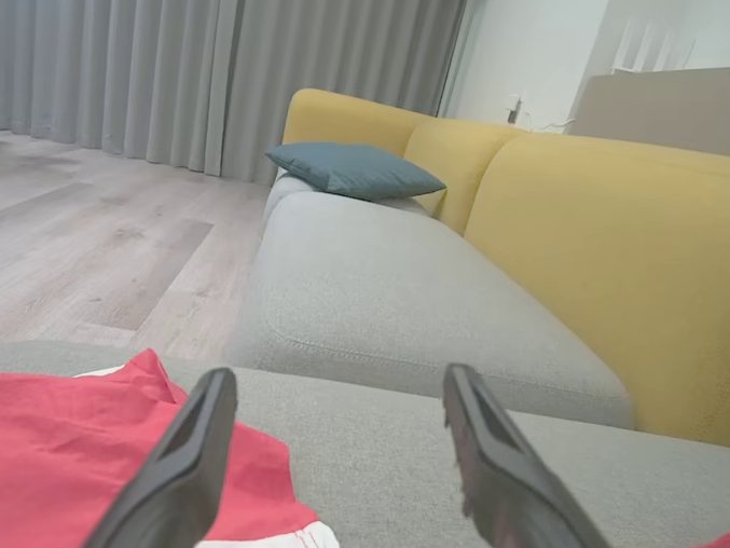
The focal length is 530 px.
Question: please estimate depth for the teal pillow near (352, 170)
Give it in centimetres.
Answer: Approx. 176 centimetres.

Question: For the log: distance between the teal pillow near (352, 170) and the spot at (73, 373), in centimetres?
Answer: Approx. 143 centimetres.

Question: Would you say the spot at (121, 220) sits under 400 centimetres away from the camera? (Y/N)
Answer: Y.

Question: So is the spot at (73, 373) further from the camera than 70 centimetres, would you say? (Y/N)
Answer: N.

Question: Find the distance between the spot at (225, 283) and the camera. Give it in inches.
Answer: Approx. 68 inches.

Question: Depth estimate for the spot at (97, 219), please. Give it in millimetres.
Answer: Approx. 2054 millimetres.

